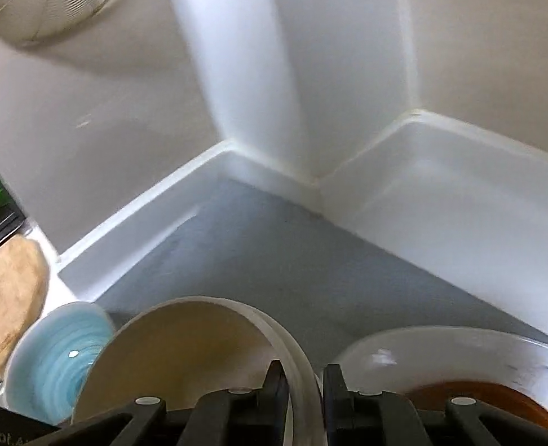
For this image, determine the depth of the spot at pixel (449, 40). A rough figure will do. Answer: 315 mm
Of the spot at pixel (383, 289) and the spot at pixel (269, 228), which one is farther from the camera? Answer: the spot at pixel (269, 228)
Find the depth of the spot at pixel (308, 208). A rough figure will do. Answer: 374 mm
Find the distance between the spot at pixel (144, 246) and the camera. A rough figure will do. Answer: 419 mm
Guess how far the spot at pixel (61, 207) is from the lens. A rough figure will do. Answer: 363 mm
